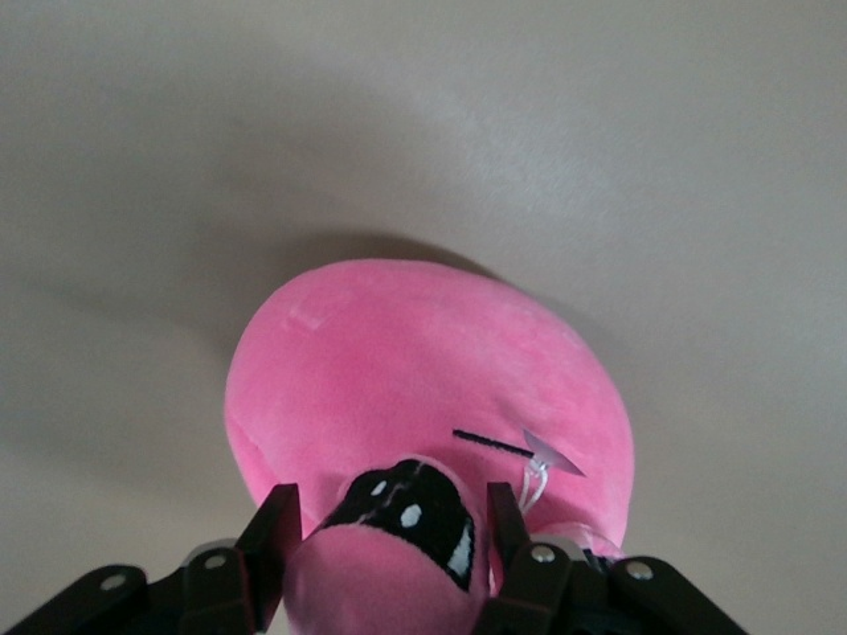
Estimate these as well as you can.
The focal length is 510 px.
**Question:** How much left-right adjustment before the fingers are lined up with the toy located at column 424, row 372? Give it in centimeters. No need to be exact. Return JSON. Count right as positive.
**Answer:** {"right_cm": 1}

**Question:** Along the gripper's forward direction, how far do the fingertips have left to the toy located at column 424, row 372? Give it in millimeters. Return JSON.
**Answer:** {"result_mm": 34}

